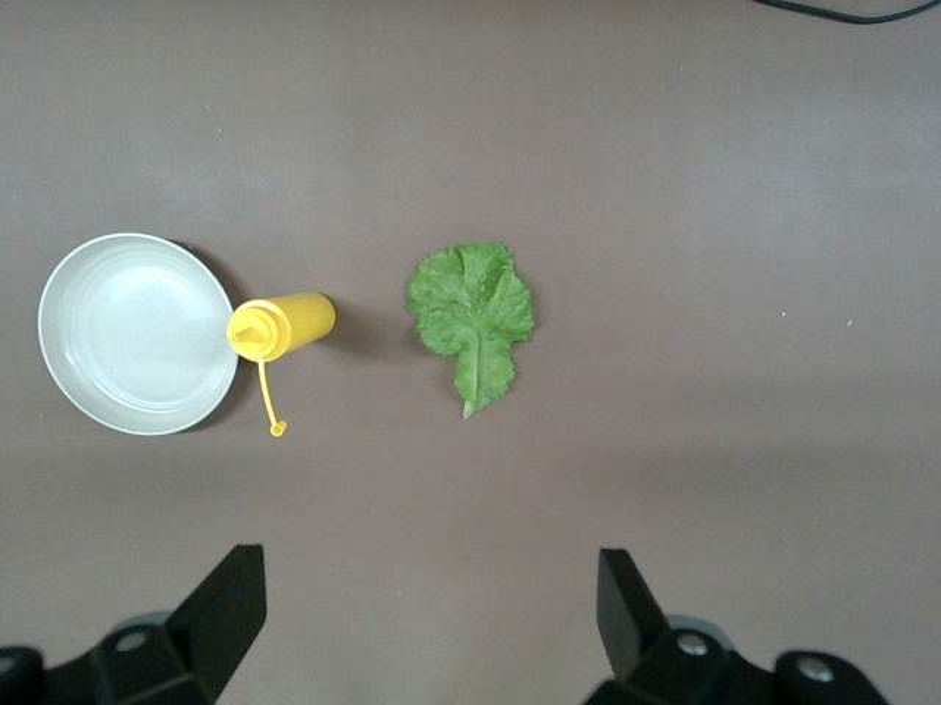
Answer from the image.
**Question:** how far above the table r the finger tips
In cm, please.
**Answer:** 40.6 cm.

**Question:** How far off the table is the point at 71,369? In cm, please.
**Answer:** 1.6 cm.

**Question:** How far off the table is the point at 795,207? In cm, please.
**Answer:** 0.0 cm.

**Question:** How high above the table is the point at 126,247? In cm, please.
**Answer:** 1.6 cm.

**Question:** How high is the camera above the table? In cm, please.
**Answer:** 55.7 cm.

